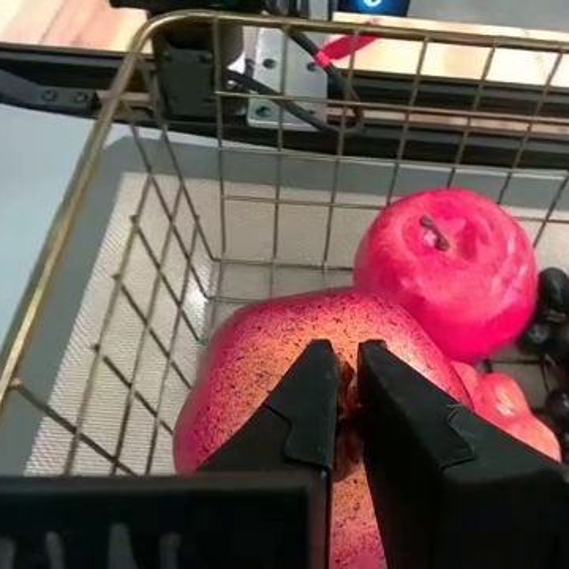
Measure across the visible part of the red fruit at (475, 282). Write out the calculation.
Real size ≈ 6.8 cm
Endpoints: (383, 212), (526, 322)
Size in pixels = √((526 − 383)² + (322 − 212)²) = 180 px
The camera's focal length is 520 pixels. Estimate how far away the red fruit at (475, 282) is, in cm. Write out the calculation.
Depth = focal length × real size ÷ size in pixels = 520 × 6.8 ÷ 180 = 19.6 cm
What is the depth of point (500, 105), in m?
0.336
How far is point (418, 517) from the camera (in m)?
0.065
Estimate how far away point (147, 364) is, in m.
0.234
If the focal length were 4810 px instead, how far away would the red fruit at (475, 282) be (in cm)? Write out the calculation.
Depth = focal length × real size ÷ size in pixels = 4810 × 6.8 ÷ 180 = 181.7 cm
